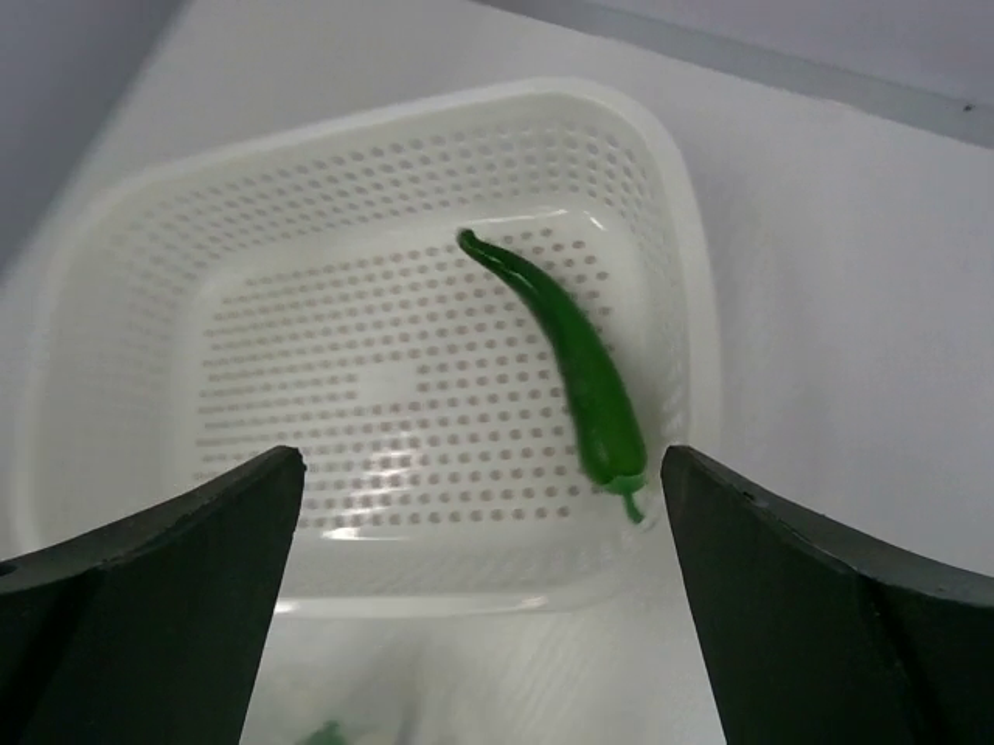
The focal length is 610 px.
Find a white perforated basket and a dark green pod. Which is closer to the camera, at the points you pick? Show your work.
White perforated basket: at (264, 294), depth ≈ 39.9 cm
Dark green pod: at (609, 438), depth ≈ 28.9 cm
Compare the depths: 28.9 < 39.9
Answer: dark green pod
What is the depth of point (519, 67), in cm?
39.6
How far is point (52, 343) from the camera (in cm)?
33.9
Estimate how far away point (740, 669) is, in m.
0.105
